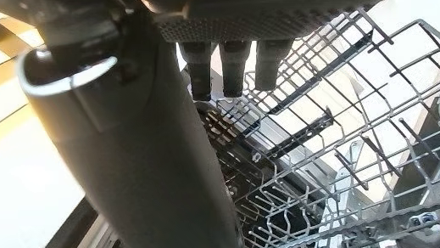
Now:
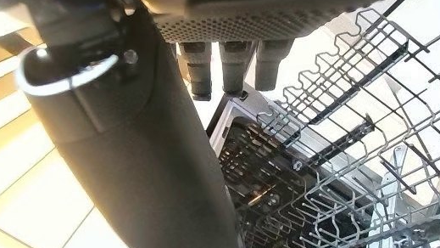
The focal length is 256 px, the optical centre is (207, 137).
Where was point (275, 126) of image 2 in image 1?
[235, 115]
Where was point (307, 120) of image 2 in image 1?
[267, 109]
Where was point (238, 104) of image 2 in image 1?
hidden
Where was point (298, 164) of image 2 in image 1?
[257, 156]
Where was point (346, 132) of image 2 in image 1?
[305, 125]
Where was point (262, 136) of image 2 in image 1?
[221, 124]
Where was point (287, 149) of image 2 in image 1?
[247, 139]
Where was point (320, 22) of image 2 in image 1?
on the gripper
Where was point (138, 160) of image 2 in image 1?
on the gripper
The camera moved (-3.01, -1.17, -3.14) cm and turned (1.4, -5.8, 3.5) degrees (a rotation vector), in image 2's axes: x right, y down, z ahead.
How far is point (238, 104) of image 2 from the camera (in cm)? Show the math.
Match in image 1: hidden, so can't triangulate
Estimated depth ~ 48.2 cm
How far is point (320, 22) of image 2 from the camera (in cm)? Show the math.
Match in image 1: it moves with the camera, so can't triangulate
Estimated depth ~ 6.8 cm
